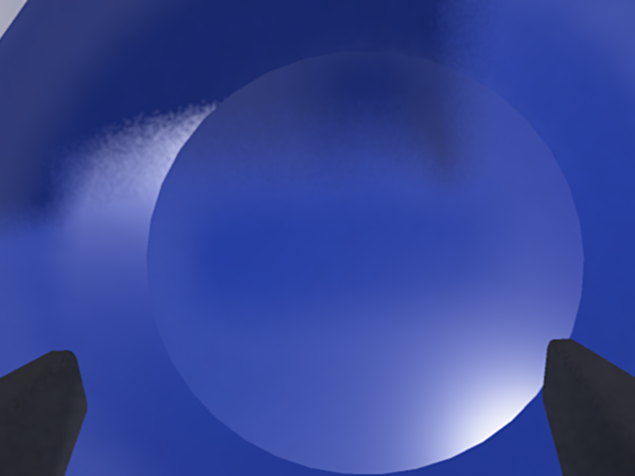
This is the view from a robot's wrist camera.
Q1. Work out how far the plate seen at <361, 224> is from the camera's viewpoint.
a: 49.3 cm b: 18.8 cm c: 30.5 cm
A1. b: 18.8 cm

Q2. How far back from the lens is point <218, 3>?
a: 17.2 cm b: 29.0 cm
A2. a: 17.2 cm

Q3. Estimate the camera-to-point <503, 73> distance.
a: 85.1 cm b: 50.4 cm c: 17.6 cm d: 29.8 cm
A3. c: 17.6 cm

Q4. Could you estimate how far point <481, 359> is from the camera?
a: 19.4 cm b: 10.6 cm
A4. a: 19.4 cm

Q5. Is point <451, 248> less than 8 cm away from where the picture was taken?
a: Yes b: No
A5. b: No

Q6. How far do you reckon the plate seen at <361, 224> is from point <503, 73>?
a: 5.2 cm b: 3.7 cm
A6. a: 5.2 cm

